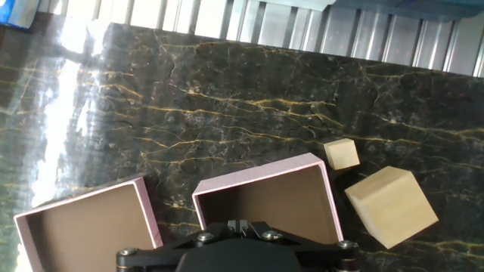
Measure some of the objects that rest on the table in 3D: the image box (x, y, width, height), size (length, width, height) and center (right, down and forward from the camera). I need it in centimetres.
1. small wooden cube: [345, 166, 94, 83]; [6.5, 5.8, 9.1]; [15.8, 7.3, 39.2] cm

